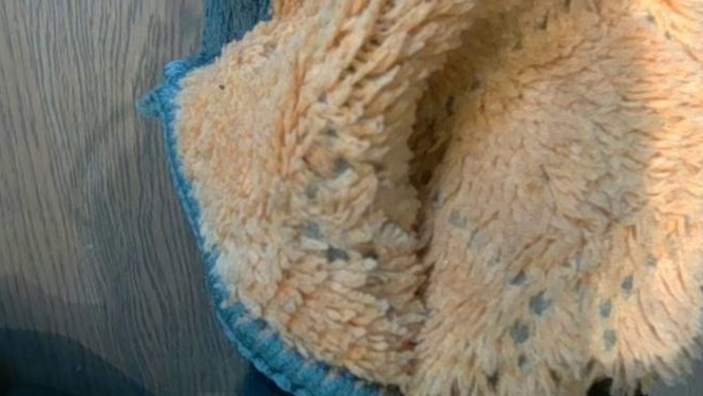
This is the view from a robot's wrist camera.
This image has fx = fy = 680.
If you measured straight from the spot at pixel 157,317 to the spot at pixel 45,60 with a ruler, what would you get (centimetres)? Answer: 19.3 centimetres
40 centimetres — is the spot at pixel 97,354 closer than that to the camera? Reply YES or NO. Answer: NO
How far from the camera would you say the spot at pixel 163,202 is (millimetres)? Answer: 450 millimetres
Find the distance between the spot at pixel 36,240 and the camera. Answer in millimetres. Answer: 465 millimetres
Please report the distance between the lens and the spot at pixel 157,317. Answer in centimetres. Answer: 48.8 centimetres
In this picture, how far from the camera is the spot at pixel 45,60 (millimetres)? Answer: 411 millimetres
